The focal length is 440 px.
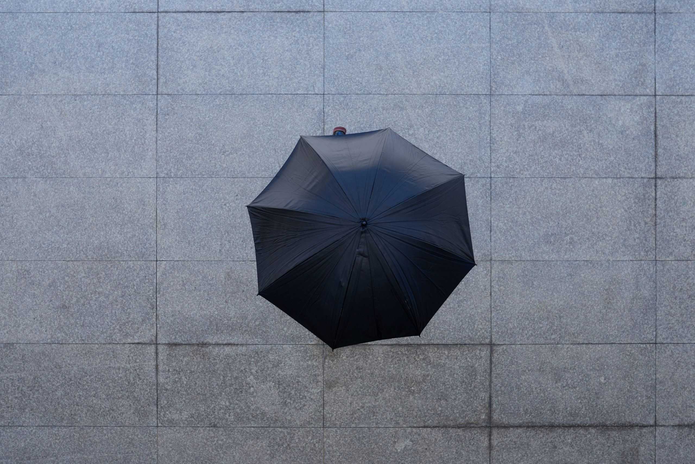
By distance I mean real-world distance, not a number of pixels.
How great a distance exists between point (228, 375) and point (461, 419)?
264 cm

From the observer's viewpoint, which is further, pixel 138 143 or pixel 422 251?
pixel 138 143

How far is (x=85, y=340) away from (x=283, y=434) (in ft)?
7.98

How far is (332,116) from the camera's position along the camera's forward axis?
5.00 meters

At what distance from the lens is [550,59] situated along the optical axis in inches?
199

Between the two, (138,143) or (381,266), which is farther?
(138,143)

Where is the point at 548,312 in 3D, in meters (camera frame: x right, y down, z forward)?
(2.25, 0.90, 4.96)

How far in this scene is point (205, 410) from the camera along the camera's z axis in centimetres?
491

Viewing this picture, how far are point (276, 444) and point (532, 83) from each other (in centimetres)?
498

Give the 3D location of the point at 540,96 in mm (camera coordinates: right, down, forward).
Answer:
(2198, -1543, 5055)

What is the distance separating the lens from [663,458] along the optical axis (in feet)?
16.4

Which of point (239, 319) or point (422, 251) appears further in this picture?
point (239, 319)

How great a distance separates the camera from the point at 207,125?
16.4 feet

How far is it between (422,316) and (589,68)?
12.1ft

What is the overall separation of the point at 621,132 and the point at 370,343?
3.72 metres

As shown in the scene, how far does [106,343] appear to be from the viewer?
16.2ft

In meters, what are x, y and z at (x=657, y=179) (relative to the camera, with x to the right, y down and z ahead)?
(3.51, -0.60, 5.04)

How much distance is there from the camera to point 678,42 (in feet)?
16.7

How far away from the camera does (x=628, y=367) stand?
498 cm

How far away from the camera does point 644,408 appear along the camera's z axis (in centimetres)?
498

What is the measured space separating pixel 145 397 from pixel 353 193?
11.3 ft
